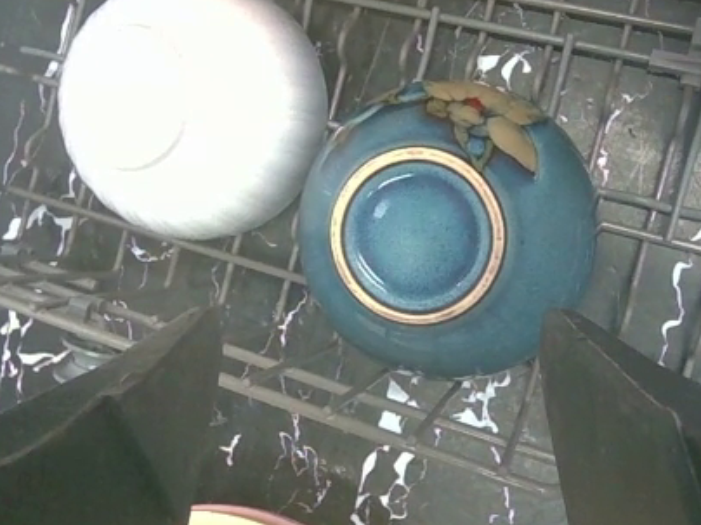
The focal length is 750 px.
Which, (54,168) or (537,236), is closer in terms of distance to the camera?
(537,236)

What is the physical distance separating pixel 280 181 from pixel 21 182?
166mm

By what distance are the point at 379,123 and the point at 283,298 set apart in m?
0.11

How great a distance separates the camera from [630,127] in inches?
11.99

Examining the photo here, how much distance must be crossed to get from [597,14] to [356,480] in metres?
0.23

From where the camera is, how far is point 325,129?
1.071 ft

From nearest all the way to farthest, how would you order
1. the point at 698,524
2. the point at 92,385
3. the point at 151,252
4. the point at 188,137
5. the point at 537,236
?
the point at 698,524
the point at 92,385
the point at 537,236
the point at 188,137
the point at 151,252

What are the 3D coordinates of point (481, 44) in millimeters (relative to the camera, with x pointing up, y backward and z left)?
(94, -318, -57)

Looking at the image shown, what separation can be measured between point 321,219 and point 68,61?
4.81 inches

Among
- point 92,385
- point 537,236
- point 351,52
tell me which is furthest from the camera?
point 351,52

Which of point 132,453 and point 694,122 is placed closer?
point 132,453

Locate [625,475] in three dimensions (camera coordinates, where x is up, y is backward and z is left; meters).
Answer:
(-0.028, -0.097, -0.036)

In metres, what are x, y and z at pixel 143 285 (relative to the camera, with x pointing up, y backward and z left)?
(-0.011, -0.378, 0.102)

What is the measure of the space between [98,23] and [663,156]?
0.762ft

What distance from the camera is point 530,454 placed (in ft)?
1.06

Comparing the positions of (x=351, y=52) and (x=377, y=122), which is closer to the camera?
(x=377, y=122)

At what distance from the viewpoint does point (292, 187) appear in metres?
0.32

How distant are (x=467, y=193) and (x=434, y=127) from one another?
0.089ft

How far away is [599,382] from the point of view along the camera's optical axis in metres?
0.11

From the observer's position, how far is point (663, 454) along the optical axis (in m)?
0.08

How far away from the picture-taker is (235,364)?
0.37 m

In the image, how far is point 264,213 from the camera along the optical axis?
0.32 meters

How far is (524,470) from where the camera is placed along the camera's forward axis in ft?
1.07
